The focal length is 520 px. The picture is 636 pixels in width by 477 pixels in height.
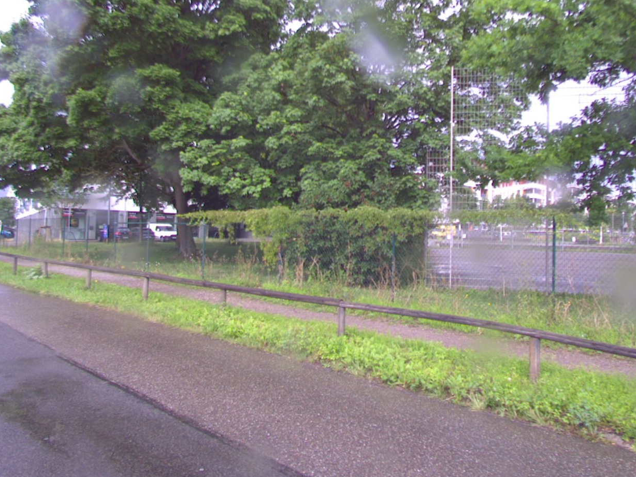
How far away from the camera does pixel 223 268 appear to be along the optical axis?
779 inches

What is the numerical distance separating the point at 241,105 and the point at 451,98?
6273 millimetres

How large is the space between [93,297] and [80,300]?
0.29m

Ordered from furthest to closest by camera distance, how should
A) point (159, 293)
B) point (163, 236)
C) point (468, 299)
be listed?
point (163, 236) → point (468, 299) → point (159, 293)

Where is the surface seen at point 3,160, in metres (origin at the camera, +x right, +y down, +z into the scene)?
(-11.92, -2.93, 20.30)

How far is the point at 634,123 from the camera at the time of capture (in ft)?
35.4

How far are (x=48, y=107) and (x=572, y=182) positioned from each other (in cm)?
1696

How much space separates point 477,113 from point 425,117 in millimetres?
1974

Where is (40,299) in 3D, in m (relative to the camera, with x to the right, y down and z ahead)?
(-5.94, 1.25, 11.58)

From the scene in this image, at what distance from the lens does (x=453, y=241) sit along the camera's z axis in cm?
1398

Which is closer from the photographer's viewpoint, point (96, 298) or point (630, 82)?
point (96, 298)

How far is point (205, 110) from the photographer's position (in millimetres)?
17523

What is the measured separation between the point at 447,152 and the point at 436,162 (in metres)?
1.69

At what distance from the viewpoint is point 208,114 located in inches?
677

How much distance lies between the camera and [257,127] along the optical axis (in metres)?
17.0

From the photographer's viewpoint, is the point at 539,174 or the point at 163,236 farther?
the point at 163,236

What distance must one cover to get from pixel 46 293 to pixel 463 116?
13.1m

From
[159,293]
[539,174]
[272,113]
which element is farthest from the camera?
[272,113]

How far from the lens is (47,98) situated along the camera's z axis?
59.4 feet

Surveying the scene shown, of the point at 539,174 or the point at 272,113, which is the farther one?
the point at 272,113

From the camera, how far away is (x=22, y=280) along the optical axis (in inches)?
529

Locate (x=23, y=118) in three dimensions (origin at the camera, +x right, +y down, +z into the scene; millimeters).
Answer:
(-11853, -4750, 21424)

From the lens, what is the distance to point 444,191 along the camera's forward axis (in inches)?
676
